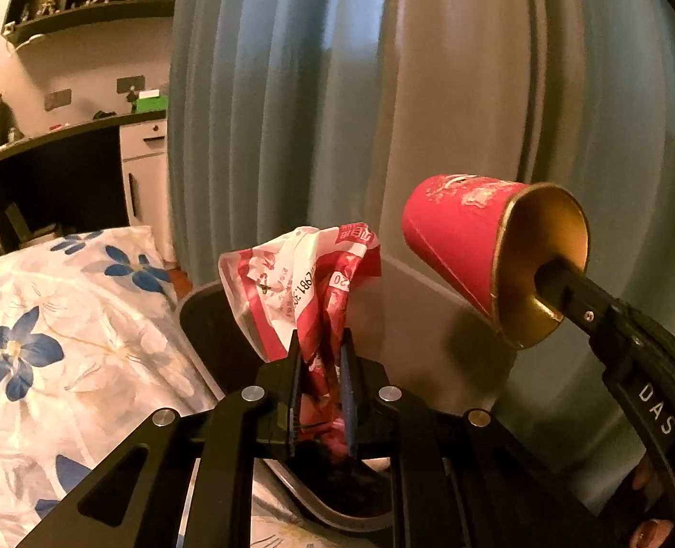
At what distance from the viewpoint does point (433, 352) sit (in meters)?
0.30

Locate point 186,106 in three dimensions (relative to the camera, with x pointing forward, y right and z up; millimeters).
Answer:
(729, -476, 537)

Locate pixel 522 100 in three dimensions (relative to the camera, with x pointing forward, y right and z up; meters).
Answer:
(0.208, 0.187, 0.170)

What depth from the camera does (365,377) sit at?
83 millimetres

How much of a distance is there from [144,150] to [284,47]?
34.39 inches

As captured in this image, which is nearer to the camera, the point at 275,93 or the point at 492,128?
the point at 492,128

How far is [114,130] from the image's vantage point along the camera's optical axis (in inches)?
31.52

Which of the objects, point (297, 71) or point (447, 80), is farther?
point (297, 71)

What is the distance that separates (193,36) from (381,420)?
1053 millimetres

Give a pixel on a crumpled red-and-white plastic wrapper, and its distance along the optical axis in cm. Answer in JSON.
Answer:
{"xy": [301, 278], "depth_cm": 9.7}

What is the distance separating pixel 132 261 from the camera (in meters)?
0.29

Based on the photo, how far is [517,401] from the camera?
358mm

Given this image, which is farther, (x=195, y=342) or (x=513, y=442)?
(x=195, y=342)

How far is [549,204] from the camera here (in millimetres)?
96

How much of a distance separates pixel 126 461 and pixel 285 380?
5.2cm

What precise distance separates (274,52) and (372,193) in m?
0.32

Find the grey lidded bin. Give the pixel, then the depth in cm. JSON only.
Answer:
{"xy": [210, 341], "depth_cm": 23.9}

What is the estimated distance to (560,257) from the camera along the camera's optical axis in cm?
10.7

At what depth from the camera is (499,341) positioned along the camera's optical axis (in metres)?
0.24
